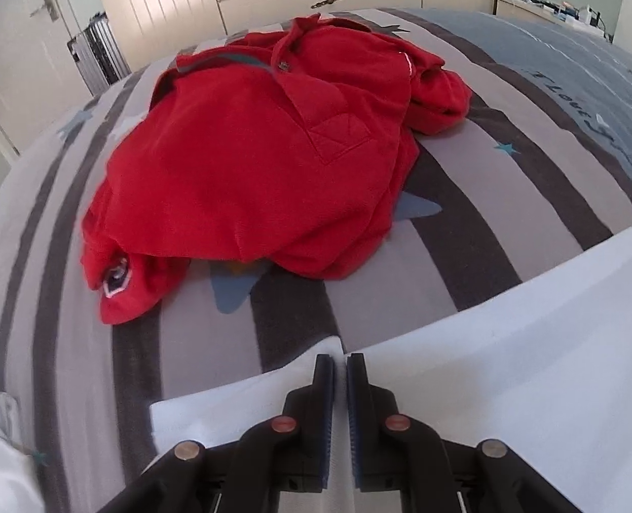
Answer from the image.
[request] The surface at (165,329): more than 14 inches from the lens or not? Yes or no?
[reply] No.
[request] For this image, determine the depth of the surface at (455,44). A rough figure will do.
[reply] 13 inches.
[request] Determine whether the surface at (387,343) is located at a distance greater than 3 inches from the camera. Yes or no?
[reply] Yes.
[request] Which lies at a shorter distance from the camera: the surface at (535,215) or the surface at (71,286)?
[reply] The surface at (535,215).
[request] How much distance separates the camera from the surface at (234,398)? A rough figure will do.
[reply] 5 inches.
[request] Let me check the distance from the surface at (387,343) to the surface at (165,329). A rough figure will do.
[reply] 5 inches.
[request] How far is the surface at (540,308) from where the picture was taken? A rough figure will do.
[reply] 5 inches.
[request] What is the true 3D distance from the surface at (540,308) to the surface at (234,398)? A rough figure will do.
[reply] 6 inches.
